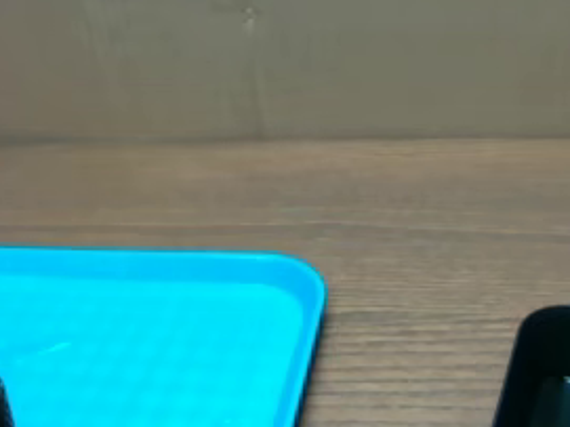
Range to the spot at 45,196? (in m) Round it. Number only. 0.60
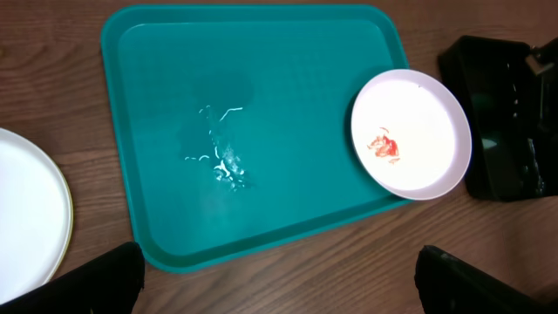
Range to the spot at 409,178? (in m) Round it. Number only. 0.39
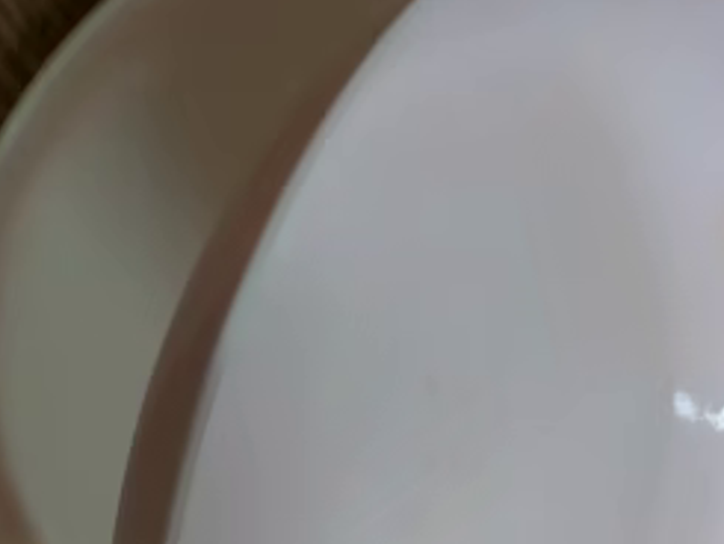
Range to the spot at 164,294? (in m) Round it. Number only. 0.18
